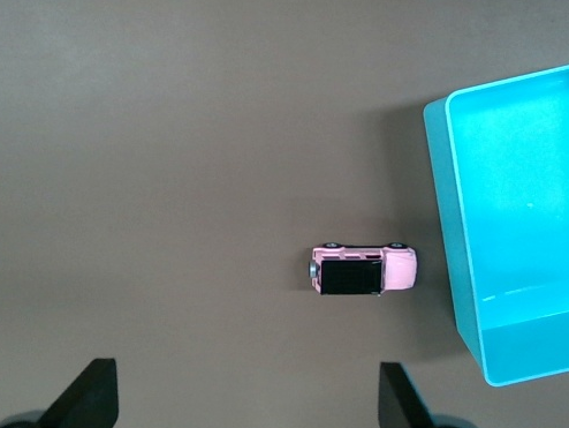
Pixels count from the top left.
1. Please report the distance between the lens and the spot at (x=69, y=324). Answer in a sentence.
Seen from the camera, the spot at (x=69, y=324) lies at a depth of 573 millimeters.
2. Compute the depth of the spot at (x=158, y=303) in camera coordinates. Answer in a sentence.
The spot at (x=158, y=303) sits 569 millimeters from the camera.
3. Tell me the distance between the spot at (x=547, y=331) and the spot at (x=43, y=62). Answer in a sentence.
The distance separating the spot at (x=547, y=331) and the spot at (x=43, y=62) is roughly 674 millimeters.
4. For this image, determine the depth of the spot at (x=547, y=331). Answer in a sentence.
The scene depth at the spot at (x=547, y=331) is 533 millimeters.
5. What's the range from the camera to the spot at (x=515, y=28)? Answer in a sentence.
The distance from the camera to the spot at (x=515, y=28) is 508 millimeters.
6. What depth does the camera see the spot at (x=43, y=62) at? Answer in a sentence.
Along the camera's viewing axis, the spot at (x=43, y=62) is 508 millimeters out.
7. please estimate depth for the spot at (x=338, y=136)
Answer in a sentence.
From where the picture was taken, the spot at (x=338, y=136) is about 531 millimeters away.
